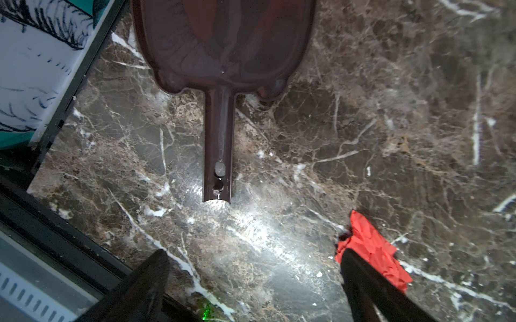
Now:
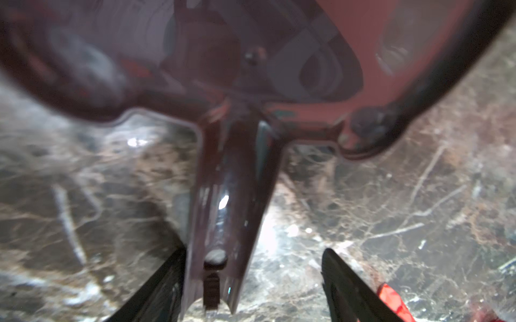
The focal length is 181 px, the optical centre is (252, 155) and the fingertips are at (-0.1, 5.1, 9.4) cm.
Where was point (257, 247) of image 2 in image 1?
[243, 165]
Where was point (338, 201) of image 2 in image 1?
[283, 134]
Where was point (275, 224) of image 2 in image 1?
[250, 149]
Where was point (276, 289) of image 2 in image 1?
[263, 203]
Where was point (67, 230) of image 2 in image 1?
[161, 150]
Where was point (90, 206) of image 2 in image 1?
[170, 138]
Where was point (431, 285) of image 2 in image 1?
[409, 221]
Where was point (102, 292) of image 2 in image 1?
[170, 190]
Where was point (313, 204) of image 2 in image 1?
[268, 136]
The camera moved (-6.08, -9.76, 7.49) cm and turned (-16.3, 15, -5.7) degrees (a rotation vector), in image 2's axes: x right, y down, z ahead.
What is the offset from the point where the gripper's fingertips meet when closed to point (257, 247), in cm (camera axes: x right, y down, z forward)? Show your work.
Same point in image 1: (243, 165)
Lens distortion: small
Without the rotation = (243, 165) rotated by (16.3, -15, 5.7) degrees = (194, 108)
Disparity in y = 108 - 247 = -139 px
Pixels from centre = 108 - 155 = -47 px
Depth = (focal length * move down - pixels from centre * move ahead) / disparity = (181 * (-9.76) - (-47) * 7.49) / (-139) = (-1766.56 - (-352.03)) / (-139) = -1414.53 / (-139) = 10.2 cm
Right of the camera ~ 0.3 cm
Down from the camera ~ 4.9 cm
From the fingertips = (right, down, depth) - fingertips = (0.3, 4.9, 10.2) - (-0.1, 5.1, 9.4) = (0.4, -0.2, 0.8) cm
Between the fingers? maybe
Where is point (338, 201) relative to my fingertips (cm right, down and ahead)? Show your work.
Same point in image 1: (283, 134)
Lens distortion: small
Without the rotation = (283, 134) rotated by (16.3, -15, 5.7) degrees = (240, 80)
Disparity in y = 80 - 201 = -121 px
Pixels from centre = 80 - 155 = -75 px
Depth = (focal length * move down - pixels from centre * move ahead) / disparity = (181 * (-9.76) - (-75) * 7.49) / (-121) = (-1766.56 - (-561.75)) / (-121) = -1204.81 / (-121) = 10.0 cm
Right of the camera ~ 4.7 cm
Down from the camera ~ 2.4 cm
From the fingertips = (right, down, depth) - fingertips = (4.7, 2.4, 10.0) - (-0.1, 5.1, 9.4) = (4.8, -2.7, 0.6) cm
Between the fingers? no
